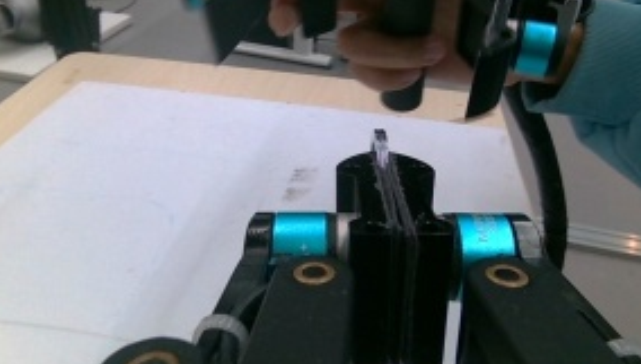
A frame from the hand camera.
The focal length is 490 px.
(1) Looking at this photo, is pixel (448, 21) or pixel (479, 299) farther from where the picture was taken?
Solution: pixel (448, 21)
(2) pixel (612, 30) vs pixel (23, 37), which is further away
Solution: pixel (23, 37)
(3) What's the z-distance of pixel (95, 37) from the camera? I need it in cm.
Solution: 142 centimeters
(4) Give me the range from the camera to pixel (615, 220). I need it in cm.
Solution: 150 centimeters
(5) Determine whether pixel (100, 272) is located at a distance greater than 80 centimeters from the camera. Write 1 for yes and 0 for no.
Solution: 0
